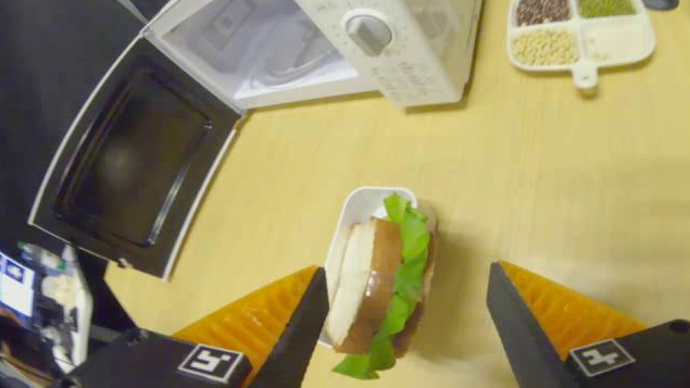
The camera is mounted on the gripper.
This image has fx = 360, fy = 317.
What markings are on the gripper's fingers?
Each finger has a square black-and-white marker on it.
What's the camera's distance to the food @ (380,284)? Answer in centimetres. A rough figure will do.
Somewhere near 16 cm.
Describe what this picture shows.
A two-fingered gripper is over a table with a sandwich in a white dish, near an open white microwave and a divided tray of beans and grains.
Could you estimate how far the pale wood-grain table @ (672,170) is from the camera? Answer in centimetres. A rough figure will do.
17 cm from the camera.
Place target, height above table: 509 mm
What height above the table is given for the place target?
The place target's height above the table is given as 509 mm.
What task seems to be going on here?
Putting a sandwich in a microwave
